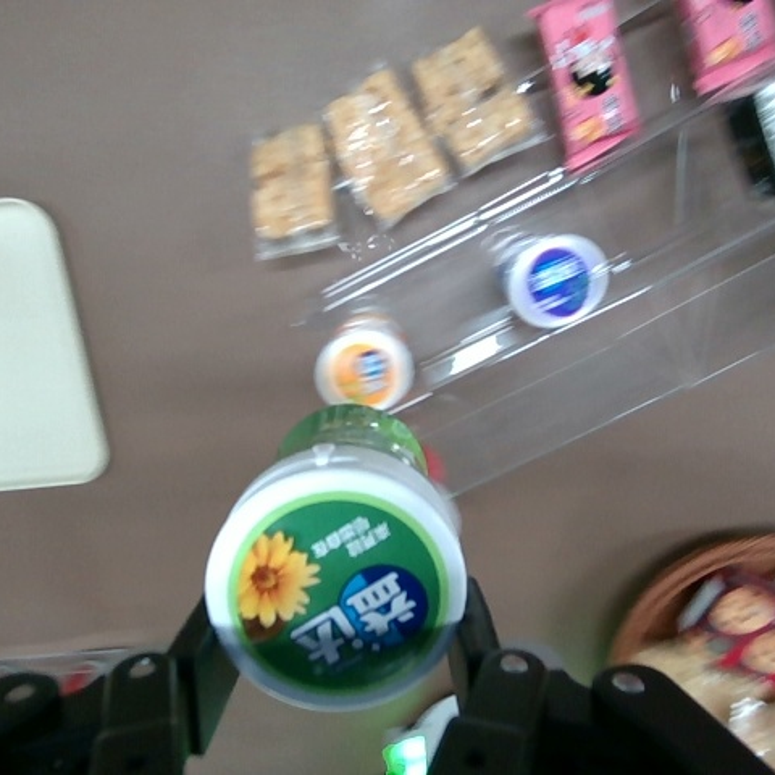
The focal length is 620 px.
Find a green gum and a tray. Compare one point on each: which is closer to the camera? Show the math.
Green gum: pixel (336, 573), depth: about 13.1 cm
Tray: pixel (12, 404), depth: about 58.6 cm
Compare the depths: 13.1 < 58.6
Closer: green gum
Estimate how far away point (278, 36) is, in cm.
50.3
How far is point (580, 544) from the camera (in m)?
0.616
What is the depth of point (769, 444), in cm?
58.6
